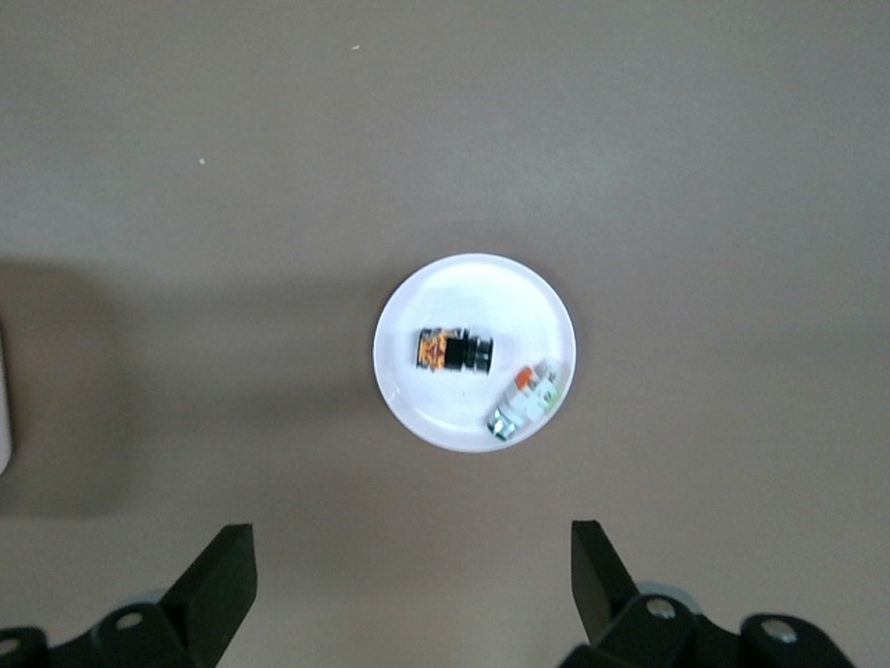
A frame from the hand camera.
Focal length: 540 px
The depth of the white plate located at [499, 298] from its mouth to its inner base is 1.4 cm.
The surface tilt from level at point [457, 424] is 17°.
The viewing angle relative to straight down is 11°.
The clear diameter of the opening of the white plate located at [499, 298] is 17.6 cm.
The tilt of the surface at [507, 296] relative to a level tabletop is 4°.
